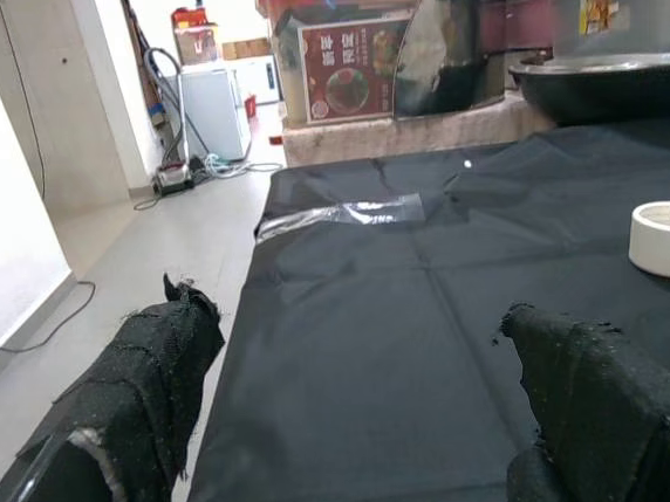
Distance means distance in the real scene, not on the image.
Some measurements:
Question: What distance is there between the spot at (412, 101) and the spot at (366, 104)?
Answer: 9.2 cm

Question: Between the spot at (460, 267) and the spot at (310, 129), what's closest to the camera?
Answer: the spot at (460, 267)

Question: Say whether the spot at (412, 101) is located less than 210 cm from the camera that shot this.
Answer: yep

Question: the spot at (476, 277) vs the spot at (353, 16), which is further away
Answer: the spot at (353, 16)

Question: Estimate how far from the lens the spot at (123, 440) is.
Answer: 6.4 cm

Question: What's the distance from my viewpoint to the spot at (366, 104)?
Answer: 94.8 cm

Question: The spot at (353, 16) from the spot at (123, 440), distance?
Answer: 94.5 cm

